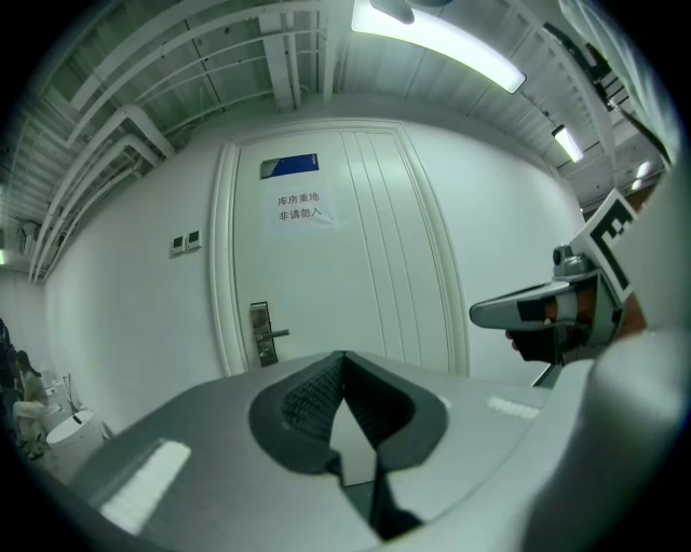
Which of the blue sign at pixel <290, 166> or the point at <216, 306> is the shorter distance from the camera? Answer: The point at <216, 306>.
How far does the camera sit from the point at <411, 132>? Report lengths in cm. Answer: ~76.3 cm.
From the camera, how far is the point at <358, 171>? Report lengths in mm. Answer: ~693 mm.
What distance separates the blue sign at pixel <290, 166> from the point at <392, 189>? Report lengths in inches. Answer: ~19.3 in.
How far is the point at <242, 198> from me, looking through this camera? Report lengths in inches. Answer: ~24.8 in.
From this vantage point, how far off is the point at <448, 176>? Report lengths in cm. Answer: ~72.7 cm.
